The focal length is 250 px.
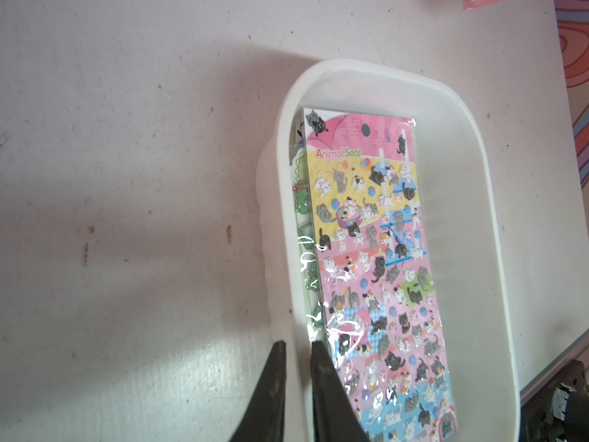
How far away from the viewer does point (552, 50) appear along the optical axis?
43.7 cm

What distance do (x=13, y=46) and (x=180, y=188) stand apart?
89 millimetres

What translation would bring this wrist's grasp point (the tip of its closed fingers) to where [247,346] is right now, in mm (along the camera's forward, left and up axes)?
(55, 29, -22)

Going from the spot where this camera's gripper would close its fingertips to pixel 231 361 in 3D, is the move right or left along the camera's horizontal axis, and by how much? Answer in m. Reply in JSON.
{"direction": "left", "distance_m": 0.038}

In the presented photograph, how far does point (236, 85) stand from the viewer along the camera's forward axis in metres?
0.16

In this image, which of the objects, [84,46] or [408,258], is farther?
[408,258]

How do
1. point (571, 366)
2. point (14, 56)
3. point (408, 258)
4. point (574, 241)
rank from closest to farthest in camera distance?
point (14, 56)
point (408, 258)
point (571, 366)
point (574, 241)

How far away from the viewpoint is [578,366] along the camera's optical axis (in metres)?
0.37

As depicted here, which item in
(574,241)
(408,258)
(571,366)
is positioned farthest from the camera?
(574,241)

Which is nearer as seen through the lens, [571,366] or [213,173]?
[213,173]

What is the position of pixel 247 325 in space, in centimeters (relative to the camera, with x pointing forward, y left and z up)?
(15.2, 2.9, -6.0)

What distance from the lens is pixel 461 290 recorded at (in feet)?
0.62

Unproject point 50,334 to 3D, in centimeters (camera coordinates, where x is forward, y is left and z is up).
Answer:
(11.2, 10.9, -4.8)

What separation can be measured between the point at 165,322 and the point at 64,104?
0.366 ft

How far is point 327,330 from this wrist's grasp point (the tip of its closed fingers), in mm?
44

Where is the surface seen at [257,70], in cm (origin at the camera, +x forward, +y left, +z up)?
(16.4, 2.5, 9.4)

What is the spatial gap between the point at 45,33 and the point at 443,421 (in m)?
0.32

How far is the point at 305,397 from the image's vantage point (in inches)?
3.53

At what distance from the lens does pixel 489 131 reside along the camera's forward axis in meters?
0.31

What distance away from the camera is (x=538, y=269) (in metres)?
0.35

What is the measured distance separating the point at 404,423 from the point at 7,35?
28.7cm

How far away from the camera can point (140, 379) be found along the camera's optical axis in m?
0.13

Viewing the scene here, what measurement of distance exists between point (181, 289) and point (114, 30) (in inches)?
5.24

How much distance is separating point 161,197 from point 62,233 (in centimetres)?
4.4

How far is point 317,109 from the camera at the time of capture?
0.475 ft

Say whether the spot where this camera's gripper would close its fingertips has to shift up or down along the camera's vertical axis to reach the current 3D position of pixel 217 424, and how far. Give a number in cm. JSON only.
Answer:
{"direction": "down", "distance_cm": 5.8}

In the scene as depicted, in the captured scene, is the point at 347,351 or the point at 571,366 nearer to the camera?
the point at 347,351
